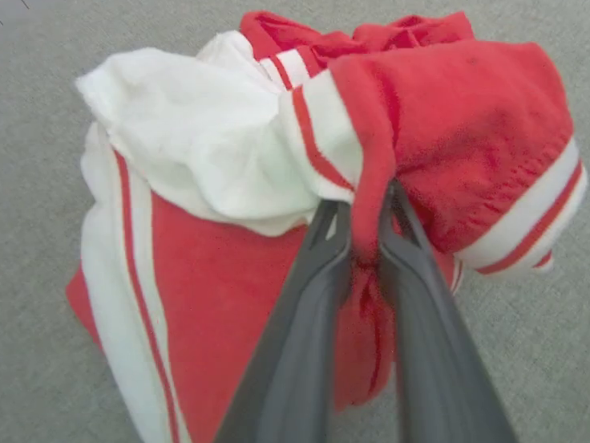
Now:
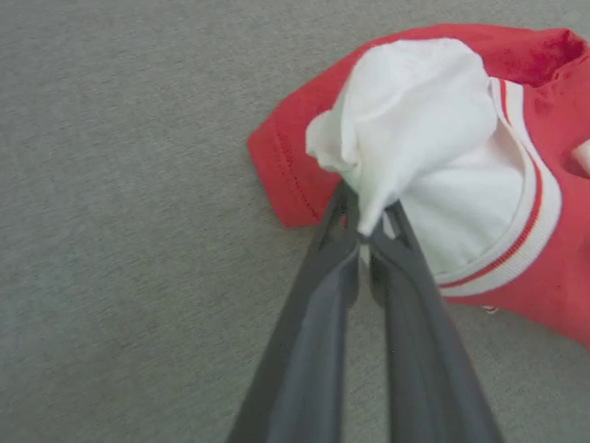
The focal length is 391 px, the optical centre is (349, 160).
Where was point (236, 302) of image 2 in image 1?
out of view
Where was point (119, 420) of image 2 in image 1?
out of view
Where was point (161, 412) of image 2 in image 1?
out of view
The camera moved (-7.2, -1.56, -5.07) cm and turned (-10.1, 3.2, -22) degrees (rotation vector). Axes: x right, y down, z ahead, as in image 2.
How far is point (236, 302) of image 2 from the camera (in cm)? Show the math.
Same point in image 1: out of view, so can't triangulate
Estimated depth ≈ 18.0 cm
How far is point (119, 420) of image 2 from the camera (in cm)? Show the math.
Same point in image 1: out of view, so can't triangulate
Estimated depth ≈ 15.8 cm
